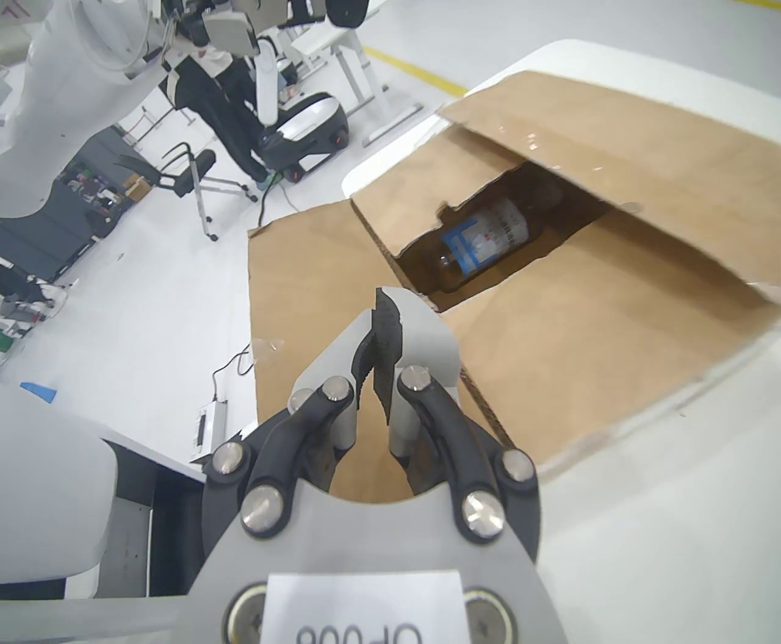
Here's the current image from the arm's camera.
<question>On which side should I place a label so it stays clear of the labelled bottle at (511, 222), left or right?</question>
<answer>Left</answer>
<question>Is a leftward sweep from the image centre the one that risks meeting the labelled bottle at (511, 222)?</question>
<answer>No</answer>
